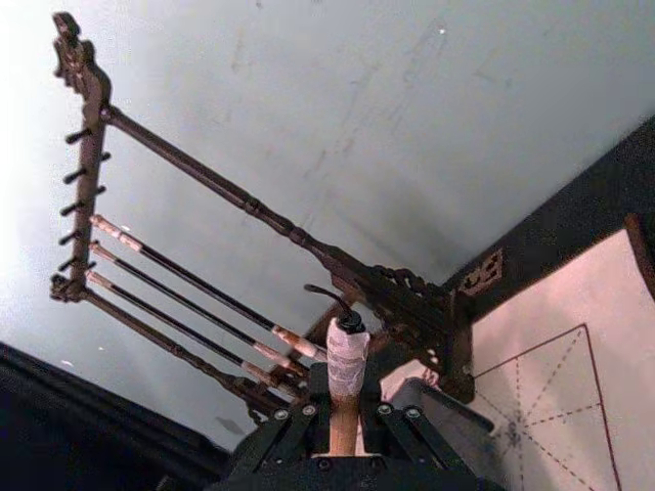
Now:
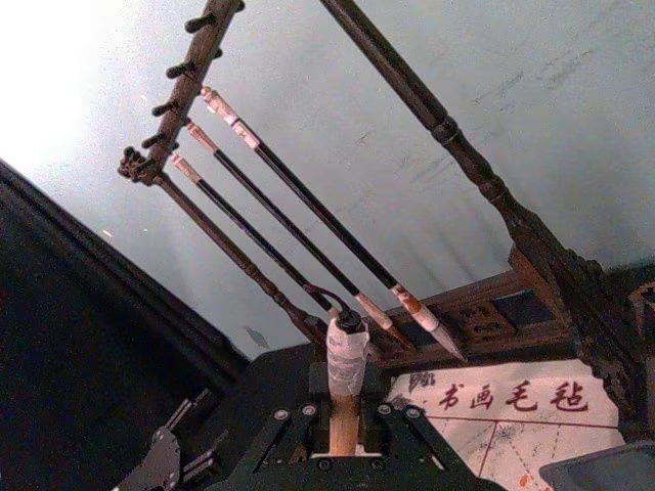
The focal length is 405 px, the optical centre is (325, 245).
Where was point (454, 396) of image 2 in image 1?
hidden
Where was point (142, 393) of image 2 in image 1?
out of view
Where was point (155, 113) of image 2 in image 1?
[61, 242]
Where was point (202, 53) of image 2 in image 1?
[85, 193]
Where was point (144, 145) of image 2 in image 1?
[61, 269]
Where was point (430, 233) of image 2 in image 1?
[322, 282]
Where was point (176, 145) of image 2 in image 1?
[93, 264]
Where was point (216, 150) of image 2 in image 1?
[116, 259]
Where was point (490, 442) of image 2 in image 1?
hidden
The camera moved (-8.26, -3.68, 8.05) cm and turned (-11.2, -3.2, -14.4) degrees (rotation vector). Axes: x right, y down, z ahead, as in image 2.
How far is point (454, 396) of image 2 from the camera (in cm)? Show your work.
Match in image 1: hidden, so can't triangulate
Depth ≈ 35.8 cm
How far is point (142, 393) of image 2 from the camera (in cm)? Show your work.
Match in image 1: out of view, so can't triangulate
Depth ≈ 90.7 cm
